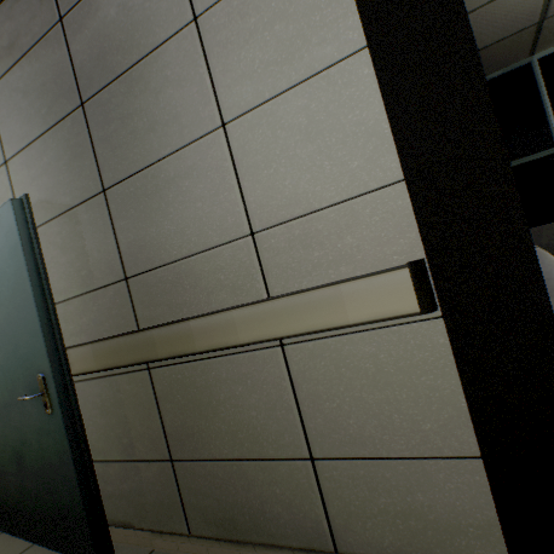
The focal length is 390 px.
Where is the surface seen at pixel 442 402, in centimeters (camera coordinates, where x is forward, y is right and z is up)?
(137, 57, -43)

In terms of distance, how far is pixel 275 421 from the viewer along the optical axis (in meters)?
1.69

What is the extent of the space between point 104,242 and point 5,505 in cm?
205

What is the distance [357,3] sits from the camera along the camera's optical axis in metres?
1.34

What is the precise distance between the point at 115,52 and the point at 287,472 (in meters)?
2.16

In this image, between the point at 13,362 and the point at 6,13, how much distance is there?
210 centimetres

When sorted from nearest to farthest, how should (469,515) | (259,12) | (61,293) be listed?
(469,515) < (259,12) < (61,293)

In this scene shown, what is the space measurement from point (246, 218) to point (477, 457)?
1223 mm

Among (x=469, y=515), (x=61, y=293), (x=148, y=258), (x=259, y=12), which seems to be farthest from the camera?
(x=61, y=293)

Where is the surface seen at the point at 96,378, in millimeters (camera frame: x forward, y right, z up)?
(2221, -1056, -586)

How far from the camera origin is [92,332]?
219 centimetres

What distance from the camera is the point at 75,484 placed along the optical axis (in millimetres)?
2047

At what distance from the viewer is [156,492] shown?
82.0 inches

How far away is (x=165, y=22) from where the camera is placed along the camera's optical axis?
68.5 inches

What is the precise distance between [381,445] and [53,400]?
1711mm

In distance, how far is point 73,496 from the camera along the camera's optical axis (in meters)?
2.08

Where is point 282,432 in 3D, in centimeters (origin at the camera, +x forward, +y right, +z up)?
(168, 2, -67)

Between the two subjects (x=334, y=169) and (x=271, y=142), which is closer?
(x=334, y=169)

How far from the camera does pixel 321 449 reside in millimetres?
1604

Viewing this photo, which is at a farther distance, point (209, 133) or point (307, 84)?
point (209, 133)

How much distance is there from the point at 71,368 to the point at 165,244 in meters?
1.03

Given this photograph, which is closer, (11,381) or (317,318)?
(317,318)

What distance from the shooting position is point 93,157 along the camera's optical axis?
204 cm
